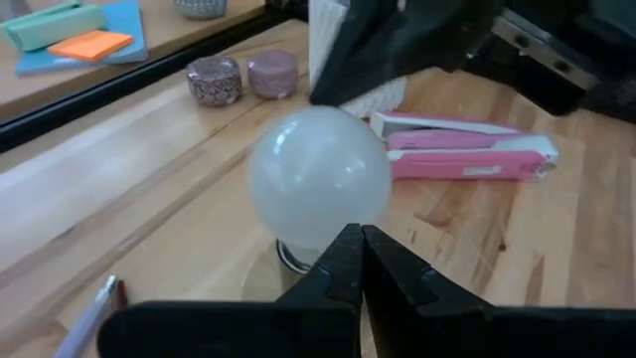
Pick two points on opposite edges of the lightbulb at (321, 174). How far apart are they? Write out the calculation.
Real size ≈ 5.3 cm
Edges: (263, 221), (373, 135)
Size in the image = √((373 - 263)² + (221 - 135)²) = 140 px
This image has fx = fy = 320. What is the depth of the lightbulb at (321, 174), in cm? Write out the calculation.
Distance from the camera = focal length × real size / size in the image = 320 × 5.3 / 140 = 12.1 cm
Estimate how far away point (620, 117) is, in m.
0.402
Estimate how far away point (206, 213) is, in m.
0.275
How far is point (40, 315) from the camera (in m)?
0.212
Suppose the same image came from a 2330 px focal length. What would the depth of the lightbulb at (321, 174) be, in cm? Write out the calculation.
Distance from the camera = focal length × real size / size in the image = 2330 × 5.3 / 140 = 88.2 cm
